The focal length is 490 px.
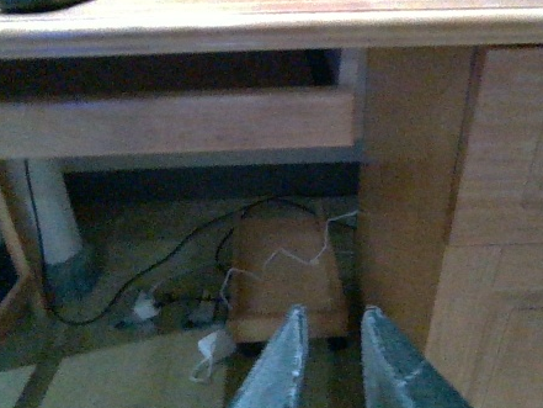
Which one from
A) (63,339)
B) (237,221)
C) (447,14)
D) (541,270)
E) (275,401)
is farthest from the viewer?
(237,221)

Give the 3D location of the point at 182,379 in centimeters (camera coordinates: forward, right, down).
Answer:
(93.8, -16.9, 33.6)

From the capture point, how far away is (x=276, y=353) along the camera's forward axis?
8.2 cm

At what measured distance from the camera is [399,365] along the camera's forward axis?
0.078m

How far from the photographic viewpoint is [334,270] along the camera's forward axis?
1.035 metres

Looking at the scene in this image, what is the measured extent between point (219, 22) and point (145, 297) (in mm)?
828

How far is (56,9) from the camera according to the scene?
0.404m

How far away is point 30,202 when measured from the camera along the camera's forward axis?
3.281ft

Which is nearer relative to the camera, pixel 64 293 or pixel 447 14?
pixel 447 14

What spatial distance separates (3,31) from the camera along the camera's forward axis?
14.12 inches

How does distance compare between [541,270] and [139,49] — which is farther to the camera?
[541,270]

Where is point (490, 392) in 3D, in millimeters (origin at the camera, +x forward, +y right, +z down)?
(606, 280, 241)

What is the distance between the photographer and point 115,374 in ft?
3.118

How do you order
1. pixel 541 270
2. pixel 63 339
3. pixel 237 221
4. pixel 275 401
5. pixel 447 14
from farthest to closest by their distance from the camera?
pixel 237 221 → pixel 63 339 → pixel 541 270 → pixel 447 14 → pixel 275 401

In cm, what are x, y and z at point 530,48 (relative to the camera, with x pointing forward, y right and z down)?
(38.5, 20.7, -12.4)

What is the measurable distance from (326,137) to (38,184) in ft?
2.585

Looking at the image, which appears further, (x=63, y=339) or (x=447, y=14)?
(x=63, y=339)

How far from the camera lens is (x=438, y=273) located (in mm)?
511

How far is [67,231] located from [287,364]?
3.492 feet

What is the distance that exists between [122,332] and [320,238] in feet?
1.549

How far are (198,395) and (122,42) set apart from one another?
731 mm

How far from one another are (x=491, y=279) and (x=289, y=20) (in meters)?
0.343

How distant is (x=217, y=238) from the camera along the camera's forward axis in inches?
49.70
